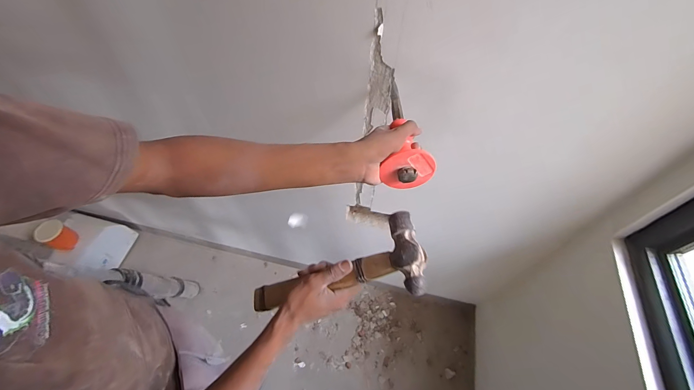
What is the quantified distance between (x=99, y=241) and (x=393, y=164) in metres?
1.512

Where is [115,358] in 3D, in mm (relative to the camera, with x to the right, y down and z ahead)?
(-262, 186, 351)

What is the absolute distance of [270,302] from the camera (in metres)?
0.512

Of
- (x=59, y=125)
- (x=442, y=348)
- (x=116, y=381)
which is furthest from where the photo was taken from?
(x=442, y=348)

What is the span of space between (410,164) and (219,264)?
4.641 ft

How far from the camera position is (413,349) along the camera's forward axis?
1.440 m

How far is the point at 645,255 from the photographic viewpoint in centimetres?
61.8

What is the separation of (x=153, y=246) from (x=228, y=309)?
52.0 centimetres

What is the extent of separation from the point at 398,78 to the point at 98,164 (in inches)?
17.70

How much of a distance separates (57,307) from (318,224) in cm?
85.6

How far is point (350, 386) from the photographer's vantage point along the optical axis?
1.261m

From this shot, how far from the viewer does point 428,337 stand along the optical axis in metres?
1.418

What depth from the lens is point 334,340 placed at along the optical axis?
1.366 meters

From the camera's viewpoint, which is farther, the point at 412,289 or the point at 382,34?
the point at 382,34

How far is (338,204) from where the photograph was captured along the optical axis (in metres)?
1.101

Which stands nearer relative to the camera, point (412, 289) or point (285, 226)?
point (412, 289)

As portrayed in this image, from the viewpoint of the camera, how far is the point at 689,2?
21.61 inches

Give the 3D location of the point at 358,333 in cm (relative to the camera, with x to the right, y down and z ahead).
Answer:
(5.5, 61.9, 138.4)

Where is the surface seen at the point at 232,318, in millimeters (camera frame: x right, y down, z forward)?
(-513, 554, 1385)

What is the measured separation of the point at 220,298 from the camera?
1.459 metres

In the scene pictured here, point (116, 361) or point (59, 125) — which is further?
point (116, 361)

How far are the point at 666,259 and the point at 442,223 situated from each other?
545 mm

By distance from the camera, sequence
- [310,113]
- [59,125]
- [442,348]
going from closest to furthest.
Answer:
[59,125] → [310,113] → [442,348]
